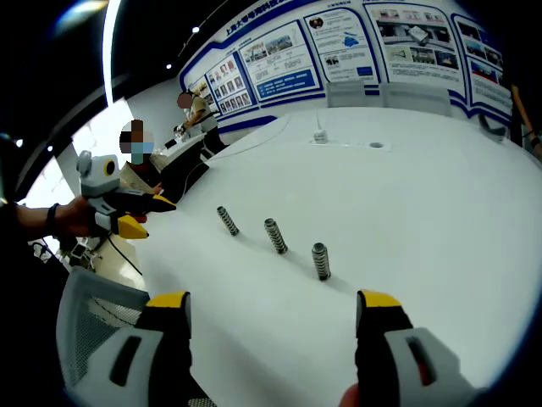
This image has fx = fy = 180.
| range to pixel (148, 182) | 76.4 centimeters |
| depth to pixel (133, 275) | 148.8 centimeters |
| pixel (211, 335) compared to pixel (390, 143), nearer | pixel (211, 335) |
| distance camera to pixel (354, 146) | 43.2 centimeters |
| closer to camera (pixel (311, 241) vs pixel (385, 242)) | pixel (385, 242) |
| distance between pixel (133, 275) and pixel (148, 182) | 151.1 centimeters |
